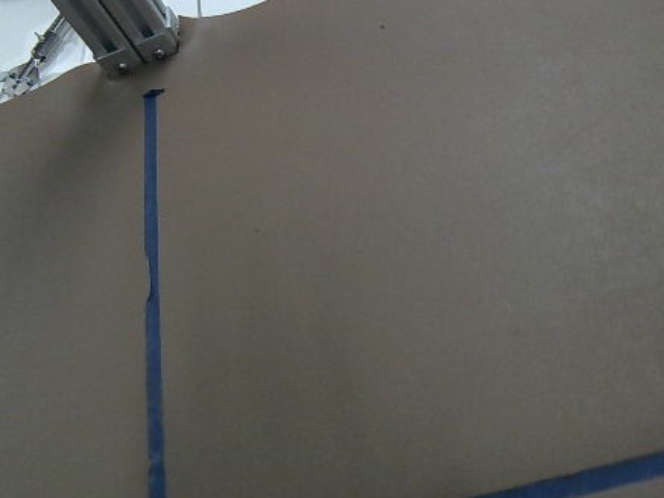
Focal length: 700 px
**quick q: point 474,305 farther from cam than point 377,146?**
nope

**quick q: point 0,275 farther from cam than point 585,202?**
yep

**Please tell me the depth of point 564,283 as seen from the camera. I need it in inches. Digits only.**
14

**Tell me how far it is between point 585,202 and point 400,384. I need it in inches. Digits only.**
6

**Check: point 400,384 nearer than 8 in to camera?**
nope

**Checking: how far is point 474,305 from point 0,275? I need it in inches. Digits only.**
13

